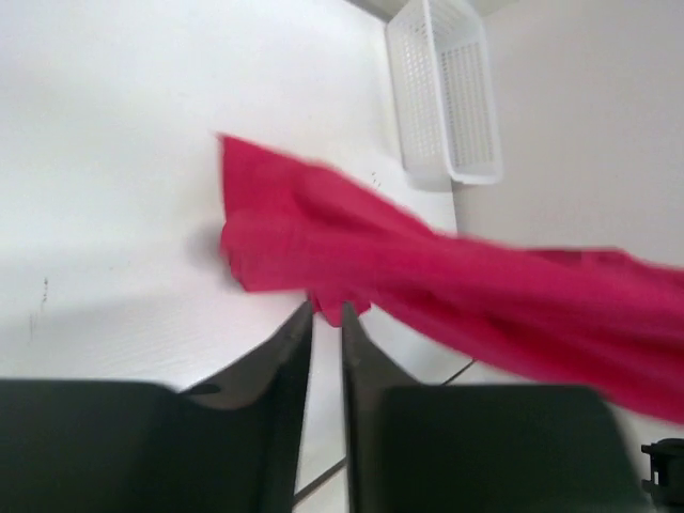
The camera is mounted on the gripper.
(1) Depth reading at pixel (219,151)?
Solution: 18.5 in
(2) I want to know how far pixel (549,111) is from the camera.
Solution: 31.9 in
(3) Relative to the camera, is pixel (414,179) farther off than pixel (149,128)?
Solution: yep
(4) camera to pixel (193,245) distance pls
Solution: 17.3 in
(5) From the camera, how far is pixel (149,168)?
Solution: 16.1 in
(6) What distance separates pixel (625,36) from the camera?
Solution: 28.3 in
